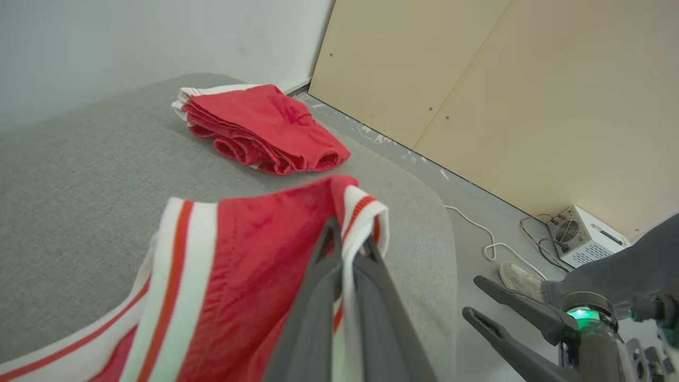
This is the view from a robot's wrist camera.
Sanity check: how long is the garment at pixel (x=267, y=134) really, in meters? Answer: 0.164 meters
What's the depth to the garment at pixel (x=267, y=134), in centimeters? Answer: 25.6 centimeters
